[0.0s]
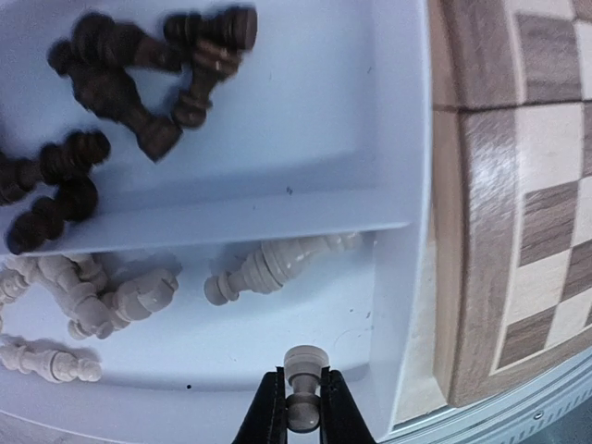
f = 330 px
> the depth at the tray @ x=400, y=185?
approx. 9.1 cm
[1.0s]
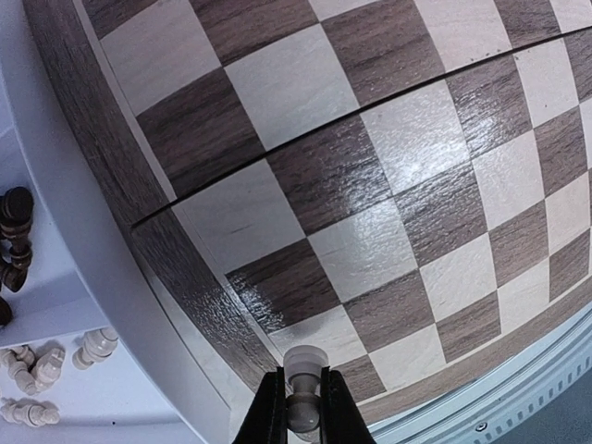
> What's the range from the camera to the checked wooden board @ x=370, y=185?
approx. 10.0 cm
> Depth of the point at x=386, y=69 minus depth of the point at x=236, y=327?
approx. -2.9 cm
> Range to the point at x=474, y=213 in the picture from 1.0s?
approx. 10.5 cm
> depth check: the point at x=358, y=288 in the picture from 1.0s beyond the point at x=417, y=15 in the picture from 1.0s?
yep
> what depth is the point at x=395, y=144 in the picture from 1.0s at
approx. 9.6 cm
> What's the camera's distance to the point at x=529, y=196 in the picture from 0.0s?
approx. 9.1 cm
